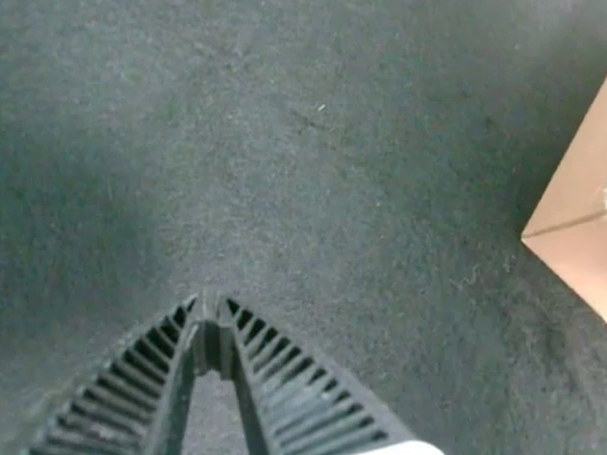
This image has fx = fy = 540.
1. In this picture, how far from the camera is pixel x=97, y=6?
6.8 in or so.
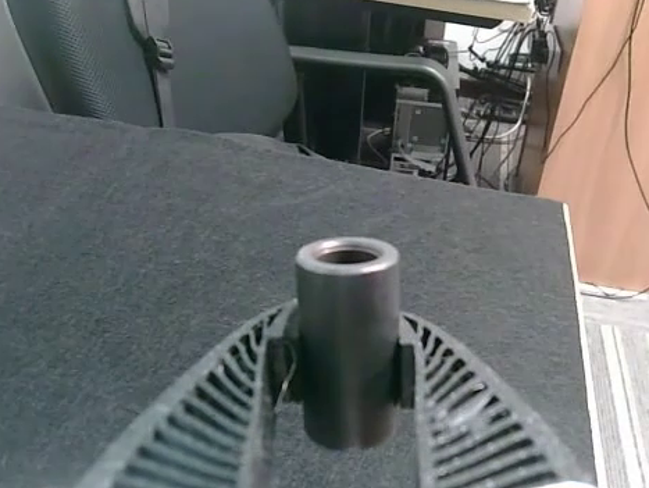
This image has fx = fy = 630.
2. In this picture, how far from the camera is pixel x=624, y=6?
41.5 in or so.
